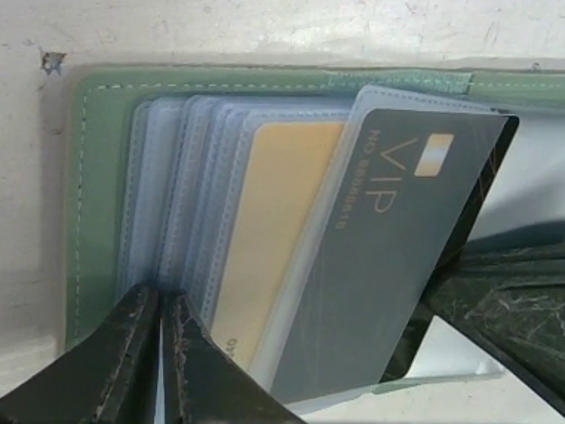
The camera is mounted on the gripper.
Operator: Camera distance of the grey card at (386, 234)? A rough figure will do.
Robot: About 7 inches
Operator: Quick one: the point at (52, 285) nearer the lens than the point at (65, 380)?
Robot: No
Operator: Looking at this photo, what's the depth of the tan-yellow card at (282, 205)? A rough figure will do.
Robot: About 6 inches
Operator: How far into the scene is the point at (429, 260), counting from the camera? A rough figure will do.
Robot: About 7 inches
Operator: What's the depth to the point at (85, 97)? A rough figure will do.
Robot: About 5 inches
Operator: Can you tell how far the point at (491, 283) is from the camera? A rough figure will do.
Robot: About 7 inches
